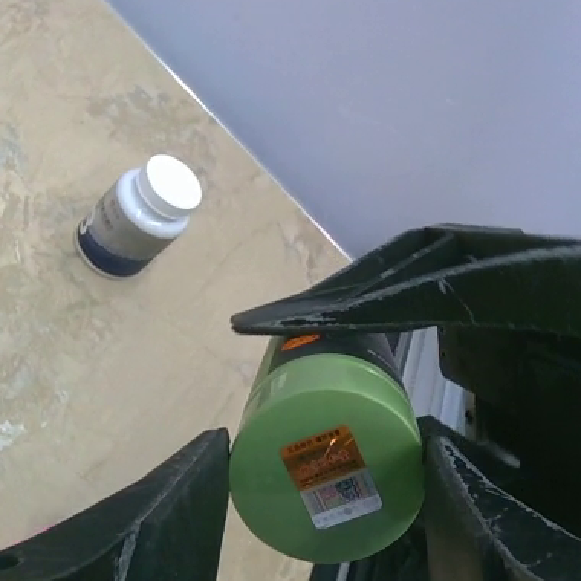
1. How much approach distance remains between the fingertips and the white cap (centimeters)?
around 23.6 centimeters
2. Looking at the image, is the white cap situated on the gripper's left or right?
left
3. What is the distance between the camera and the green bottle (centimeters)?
around 14.4 centimeters
